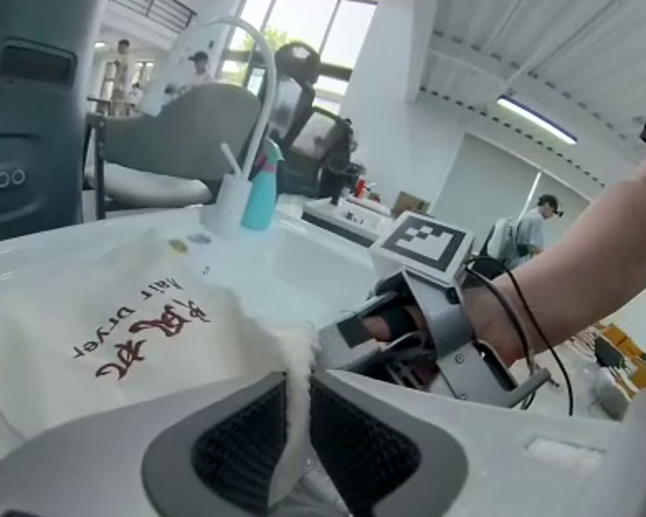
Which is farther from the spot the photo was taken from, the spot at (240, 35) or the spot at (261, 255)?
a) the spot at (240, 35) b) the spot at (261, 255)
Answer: a
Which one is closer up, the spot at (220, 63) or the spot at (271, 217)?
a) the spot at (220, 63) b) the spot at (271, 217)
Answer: b
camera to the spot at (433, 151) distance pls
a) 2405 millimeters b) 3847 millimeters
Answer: b
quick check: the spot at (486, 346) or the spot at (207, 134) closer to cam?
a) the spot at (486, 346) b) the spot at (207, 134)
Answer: a
